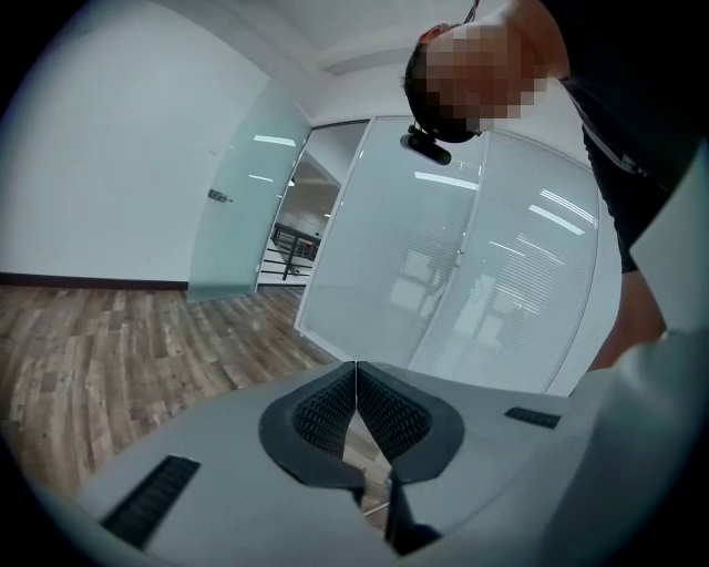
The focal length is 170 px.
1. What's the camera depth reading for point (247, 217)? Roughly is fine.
1.6 m
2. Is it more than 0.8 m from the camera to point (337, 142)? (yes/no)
yes
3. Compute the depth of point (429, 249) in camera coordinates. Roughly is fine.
1.1 m
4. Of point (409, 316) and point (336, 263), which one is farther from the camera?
point (336, 263)
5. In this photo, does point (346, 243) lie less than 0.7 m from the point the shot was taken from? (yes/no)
no
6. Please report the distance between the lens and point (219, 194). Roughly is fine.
1.2 m
